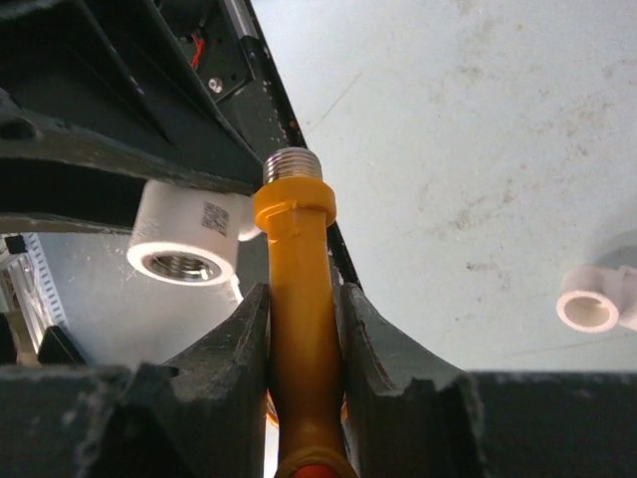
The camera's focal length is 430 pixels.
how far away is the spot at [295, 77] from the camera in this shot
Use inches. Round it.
around 15 inches
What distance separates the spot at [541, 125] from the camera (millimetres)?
around 305 millimetres
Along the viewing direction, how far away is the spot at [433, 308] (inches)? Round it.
around 14 inches
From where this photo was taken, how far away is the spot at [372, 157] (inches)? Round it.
around 15 inches
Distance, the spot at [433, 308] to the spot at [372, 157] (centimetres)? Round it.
around 14 centimetres
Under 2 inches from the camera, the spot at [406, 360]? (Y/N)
N
